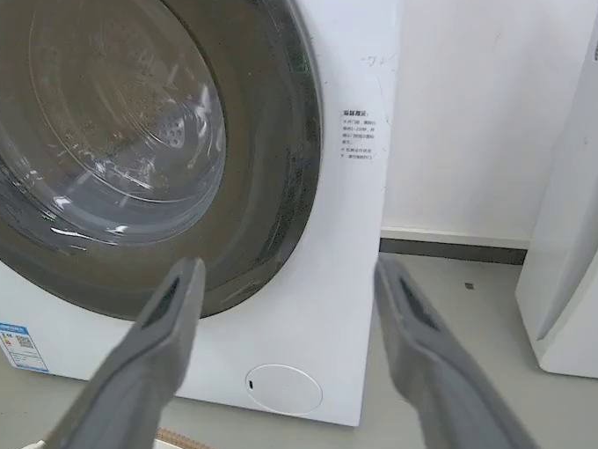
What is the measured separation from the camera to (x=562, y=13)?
757mm

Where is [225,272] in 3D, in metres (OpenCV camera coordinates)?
(-0.081, 0.052, 0.471)

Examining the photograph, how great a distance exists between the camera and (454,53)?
2.695 ft

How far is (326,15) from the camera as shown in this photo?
14.17 inches

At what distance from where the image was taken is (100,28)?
1.417 feet

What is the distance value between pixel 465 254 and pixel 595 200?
0.440 meters

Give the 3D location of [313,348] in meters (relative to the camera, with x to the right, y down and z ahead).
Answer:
(0.019, 0.160, 0.557)

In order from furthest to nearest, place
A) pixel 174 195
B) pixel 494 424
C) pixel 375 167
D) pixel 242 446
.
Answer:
1. pixel 242 446
2. pixel 174 195
3. pixel 375 167
4. pixel 494 424

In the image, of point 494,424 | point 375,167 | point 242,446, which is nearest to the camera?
point 494,424

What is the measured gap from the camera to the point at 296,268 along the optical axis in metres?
0.496

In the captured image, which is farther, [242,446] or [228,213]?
[242,446]

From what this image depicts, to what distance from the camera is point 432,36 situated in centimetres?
81.5

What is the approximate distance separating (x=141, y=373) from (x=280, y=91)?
0.318m

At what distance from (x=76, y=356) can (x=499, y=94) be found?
2.890ft

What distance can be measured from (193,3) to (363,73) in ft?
0.492

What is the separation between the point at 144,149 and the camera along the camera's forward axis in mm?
507

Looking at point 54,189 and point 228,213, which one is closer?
point 228,213

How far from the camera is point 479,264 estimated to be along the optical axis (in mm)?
1028

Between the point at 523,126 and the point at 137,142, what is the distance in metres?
0.721

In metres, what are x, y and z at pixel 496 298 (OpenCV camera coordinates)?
(0.417, 0.156, 0.926)

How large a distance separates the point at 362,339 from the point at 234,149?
0.283m

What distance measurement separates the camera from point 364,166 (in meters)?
0.418

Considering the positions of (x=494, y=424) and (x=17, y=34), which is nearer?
(x=494, y=424)
